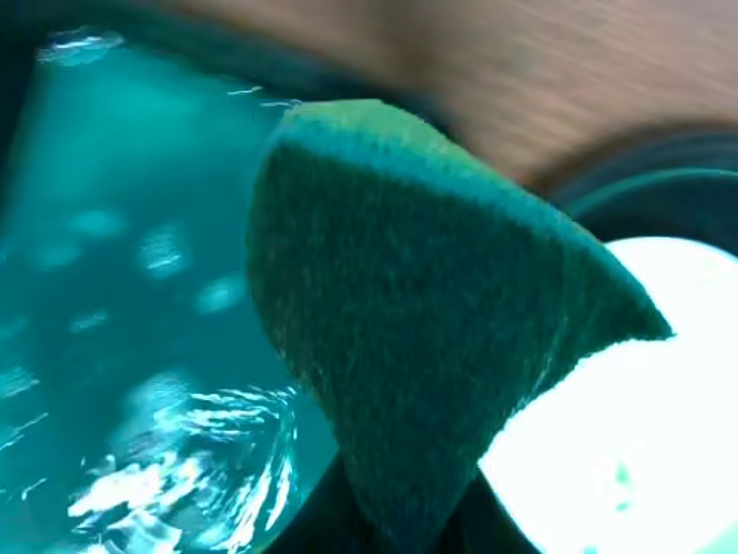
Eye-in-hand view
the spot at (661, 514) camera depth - 0.261 m
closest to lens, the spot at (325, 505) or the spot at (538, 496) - the spot at (325, 505)
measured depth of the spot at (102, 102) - 0.222 m
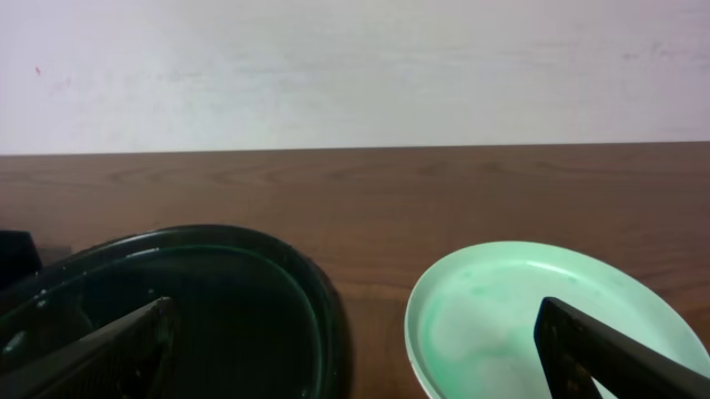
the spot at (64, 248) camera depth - 0.438 m
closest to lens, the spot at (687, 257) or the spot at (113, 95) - the spot at (687, 257)
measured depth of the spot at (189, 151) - 0.686 m
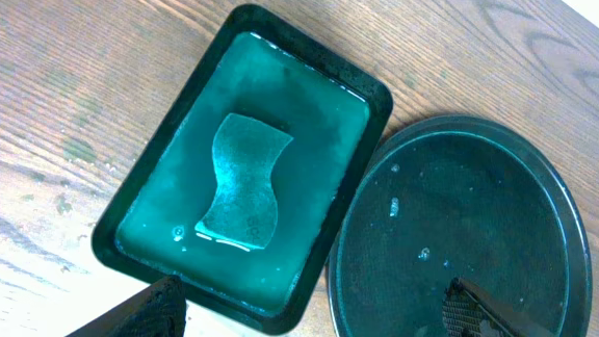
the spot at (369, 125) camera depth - 0.382 m
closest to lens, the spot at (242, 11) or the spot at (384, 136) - the spot at (242, 11)
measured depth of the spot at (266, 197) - 0.343 m
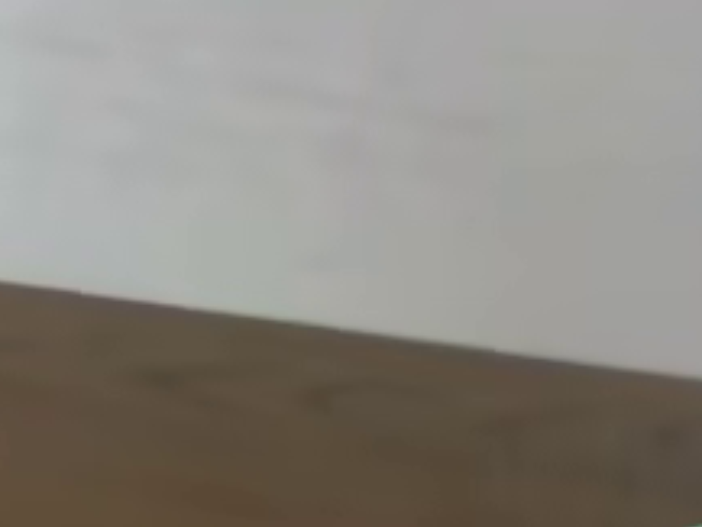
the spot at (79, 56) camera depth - 0.581 m
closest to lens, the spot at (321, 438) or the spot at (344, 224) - the spot at (321, 438)
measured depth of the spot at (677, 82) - 0.721 m
